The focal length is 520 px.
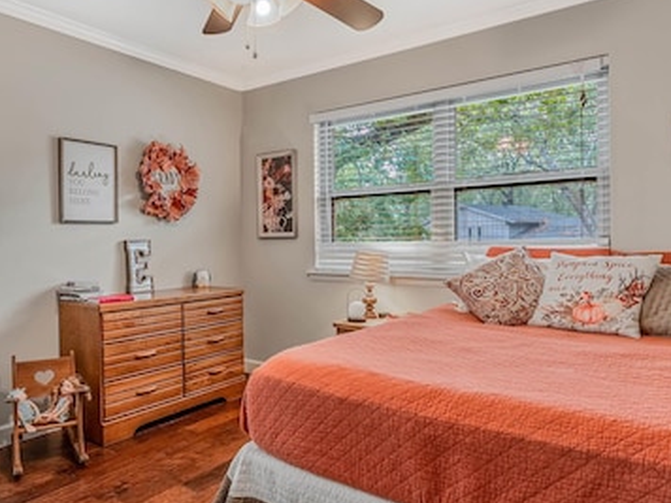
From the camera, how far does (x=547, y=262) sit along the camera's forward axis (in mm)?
2766

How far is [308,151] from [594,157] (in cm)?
183

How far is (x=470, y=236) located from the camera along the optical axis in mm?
3479

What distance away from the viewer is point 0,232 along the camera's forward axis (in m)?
2.60

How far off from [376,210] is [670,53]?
1.74 meters

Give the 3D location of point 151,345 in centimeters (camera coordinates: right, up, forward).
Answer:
(-110, -56, 296)

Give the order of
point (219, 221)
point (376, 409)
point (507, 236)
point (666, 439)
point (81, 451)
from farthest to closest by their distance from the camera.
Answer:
point (219, 221) > point (507, 236) > point (81, 451) > point (376, 409) > point (666, 439)

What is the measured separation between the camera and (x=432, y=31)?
11.4 ft

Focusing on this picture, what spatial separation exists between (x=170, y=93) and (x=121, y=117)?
1.64 feet

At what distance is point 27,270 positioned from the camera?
273cm

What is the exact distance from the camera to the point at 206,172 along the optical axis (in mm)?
3955

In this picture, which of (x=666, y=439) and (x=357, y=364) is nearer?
(x=666, y=439)

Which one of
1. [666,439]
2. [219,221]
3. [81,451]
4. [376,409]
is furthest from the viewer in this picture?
[219,221]

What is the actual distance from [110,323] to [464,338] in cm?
181

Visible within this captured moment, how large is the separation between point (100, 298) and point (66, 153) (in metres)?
0.90

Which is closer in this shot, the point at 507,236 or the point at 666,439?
the point at 666,439

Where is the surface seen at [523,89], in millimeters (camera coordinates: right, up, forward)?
(1041, 938, 3296)

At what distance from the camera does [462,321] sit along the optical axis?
265 cm

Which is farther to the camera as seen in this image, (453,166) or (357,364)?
(453,166)

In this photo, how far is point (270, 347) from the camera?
13.7ft

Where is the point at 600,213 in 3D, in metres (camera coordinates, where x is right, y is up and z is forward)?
(1.38, 0.20, 3.14)

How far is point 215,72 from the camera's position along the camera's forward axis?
13.1 ft

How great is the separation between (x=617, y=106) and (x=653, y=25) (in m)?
0.40
